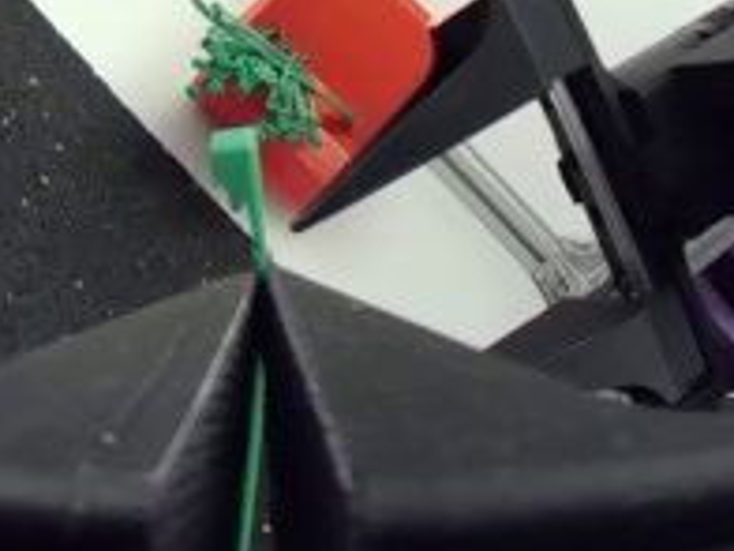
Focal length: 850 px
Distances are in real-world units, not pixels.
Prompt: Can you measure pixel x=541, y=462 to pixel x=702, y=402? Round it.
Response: 0.23 m

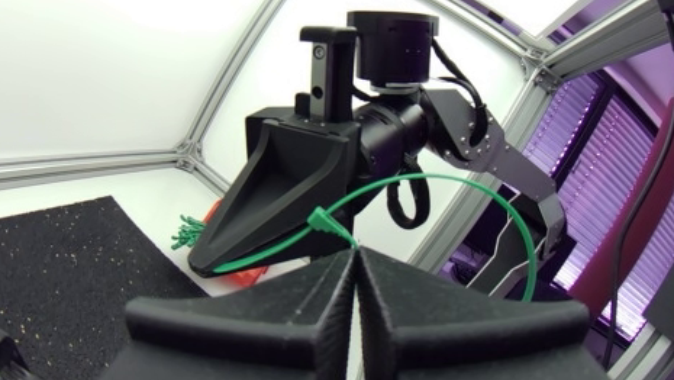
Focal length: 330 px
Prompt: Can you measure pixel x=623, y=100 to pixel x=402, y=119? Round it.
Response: 2.98 m

